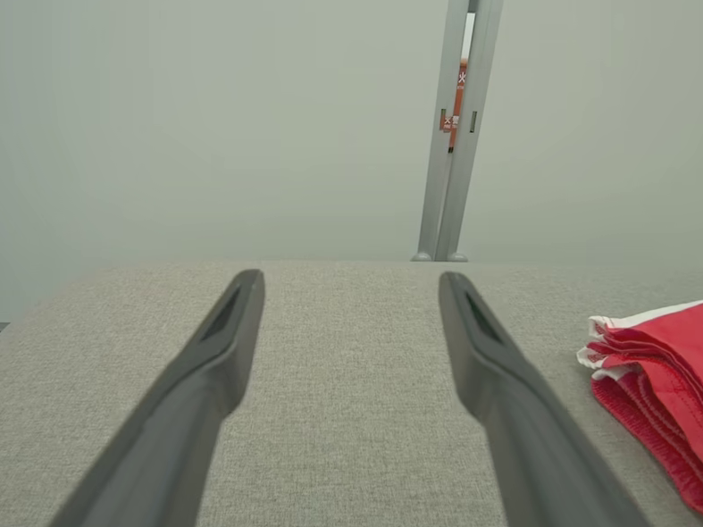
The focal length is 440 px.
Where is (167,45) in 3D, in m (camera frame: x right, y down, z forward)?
(-0.279, -0.332, 0.644)

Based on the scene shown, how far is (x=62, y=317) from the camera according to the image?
0.39 metres

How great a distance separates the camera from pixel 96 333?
362mm

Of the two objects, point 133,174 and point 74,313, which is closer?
point 74,313

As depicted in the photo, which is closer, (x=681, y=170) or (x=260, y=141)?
(x=260, y=141)

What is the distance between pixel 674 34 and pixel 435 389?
74.8 centimetres

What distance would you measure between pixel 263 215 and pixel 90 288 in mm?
374

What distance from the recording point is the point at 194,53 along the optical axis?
65.2cm

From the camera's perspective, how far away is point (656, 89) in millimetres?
724

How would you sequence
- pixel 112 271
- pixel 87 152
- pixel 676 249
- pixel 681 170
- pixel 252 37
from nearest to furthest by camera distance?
pixel 112 271, pixel 252 37, pixel 87 152, pixel 681 170, pixel 676 249

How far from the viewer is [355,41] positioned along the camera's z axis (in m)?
0.66

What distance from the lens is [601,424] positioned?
29.0 centimetres

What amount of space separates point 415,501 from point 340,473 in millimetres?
44

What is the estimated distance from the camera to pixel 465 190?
784 millimetres

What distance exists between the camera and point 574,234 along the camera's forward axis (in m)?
0.84

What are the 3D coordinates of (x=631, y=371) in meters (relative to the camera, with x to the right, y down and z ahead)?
(0.187, 0.072, 0.292)

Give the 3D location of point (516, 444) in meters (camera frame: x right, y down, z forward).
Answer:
(0.026, 0.028, 0.068)

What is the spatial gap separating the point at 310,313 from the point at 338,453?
149mm

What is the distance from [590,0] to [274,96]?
1.658ft

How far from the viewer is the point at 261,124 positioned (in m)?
0.71

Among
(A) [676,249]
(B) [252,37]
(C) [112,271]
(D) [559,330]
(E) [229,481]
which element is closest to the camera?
(E) [229,481]

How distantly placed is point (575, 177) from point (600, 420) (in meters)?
0.60

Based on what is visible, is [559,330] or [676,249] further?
[676,249]
